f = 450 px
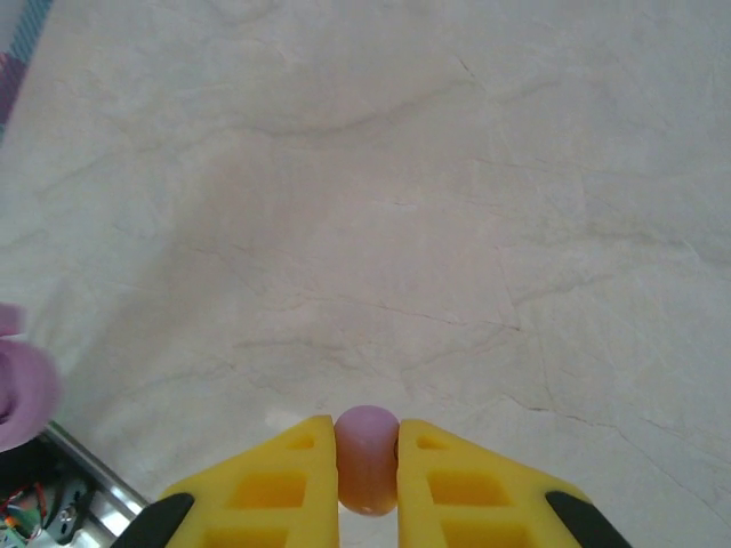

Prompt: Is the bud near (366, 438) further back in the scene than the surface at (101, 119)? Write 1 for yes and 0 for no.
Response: 0

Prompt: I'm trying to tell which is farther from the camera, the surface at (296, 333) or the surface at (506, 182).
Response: surface at (296, 333)

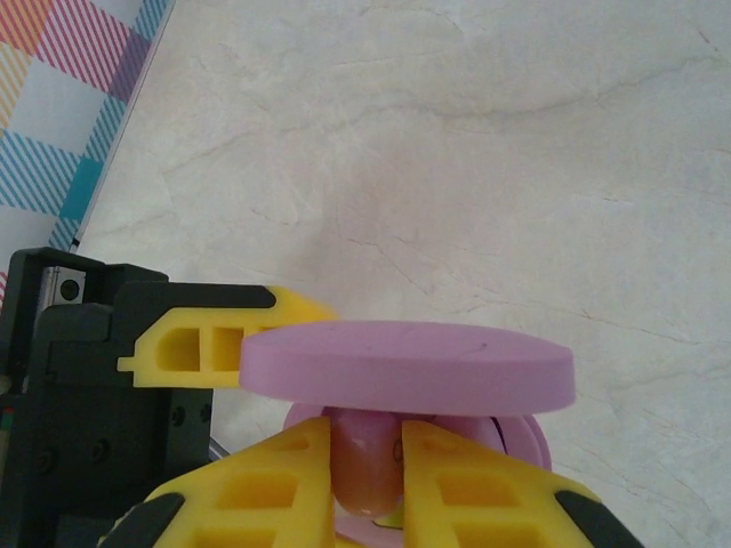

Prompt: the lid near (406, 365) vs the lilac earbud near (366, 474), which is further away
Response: lilac earbud

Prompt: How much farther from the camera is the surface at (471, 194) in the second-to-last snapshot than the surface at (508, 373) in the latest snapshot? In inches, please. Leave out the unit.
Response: 10.4

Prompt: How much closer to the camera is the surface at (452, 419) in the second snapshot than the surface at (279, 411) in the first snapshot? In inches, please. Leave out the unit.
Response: 10.9

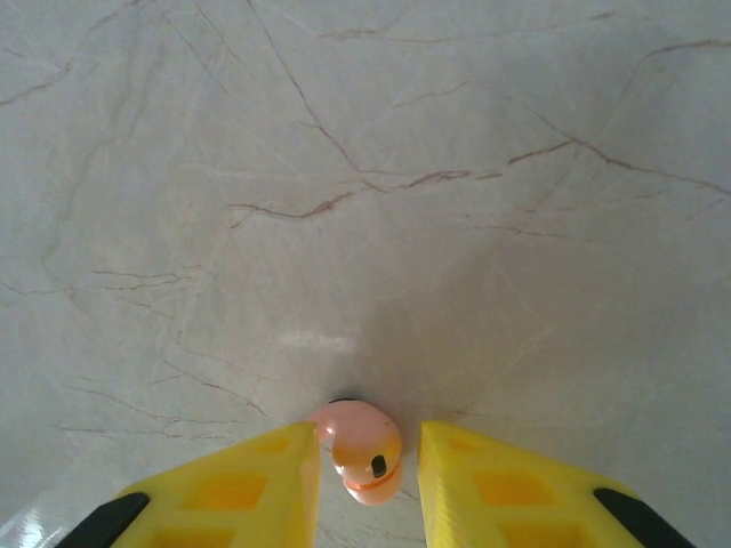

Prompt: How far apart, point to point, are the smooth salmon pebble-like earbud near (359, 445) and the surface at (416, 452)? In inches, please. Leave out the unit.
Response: 0.6

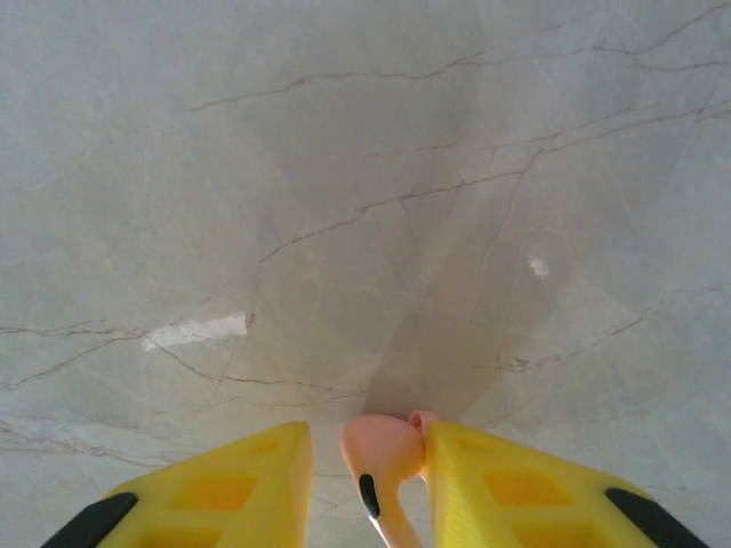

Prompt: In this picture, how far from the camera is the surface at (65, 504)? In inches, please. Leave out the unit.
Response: 4.5

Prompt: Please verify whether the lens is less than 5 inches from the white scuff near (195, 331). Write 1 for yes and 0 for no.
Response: 1

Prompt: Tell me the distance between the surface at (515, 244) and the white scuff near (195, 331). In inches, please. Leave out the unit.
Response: 2.6

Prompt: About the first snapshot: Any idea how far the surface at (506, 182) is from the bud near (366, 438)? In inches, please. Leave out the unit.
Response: 10.8

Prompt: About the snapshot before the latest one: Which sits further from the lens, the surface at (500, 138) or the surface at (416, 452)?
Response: surface at (416, 452)

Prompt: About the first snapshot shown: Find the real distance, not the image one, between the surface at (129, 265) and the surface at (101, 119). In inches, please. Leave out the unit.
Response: 6.7

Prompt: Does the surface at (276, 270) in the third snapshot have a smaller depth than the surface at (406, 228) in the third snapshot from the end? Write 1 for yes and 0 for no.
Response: 1

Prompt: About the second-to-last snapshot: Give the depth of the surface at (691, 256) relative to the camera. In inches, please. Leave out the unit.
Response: 2.7

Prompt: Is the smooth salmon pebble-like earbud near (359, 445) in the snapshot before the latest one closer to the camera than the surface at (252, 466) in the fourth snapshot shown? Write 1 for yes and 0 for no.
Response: 0

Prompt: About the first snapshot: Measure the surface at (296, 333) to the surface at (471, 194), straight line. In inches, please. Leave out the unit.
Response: 6.9

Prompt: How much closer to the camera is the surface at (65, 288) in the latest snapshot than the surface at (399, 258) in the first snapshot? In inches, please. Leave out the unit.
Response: 9.9

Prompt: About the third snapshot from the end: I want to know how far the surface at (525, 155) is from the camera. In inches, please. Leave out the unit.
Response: 12.9

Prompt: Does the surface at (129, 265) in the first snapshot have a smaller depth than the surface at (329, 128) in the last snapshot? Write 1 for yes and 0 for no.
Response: 0

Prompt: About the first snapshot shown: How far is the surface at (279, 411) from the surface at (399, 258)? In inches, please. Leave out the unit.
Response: 6.3

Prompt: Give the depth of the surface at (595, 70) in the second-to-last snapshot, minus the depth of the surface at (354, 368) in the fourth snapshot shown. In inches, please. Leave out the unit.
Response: -1.1

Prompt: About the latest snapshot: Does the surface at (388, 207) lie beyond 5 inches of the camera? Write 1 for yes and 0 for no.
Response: 0

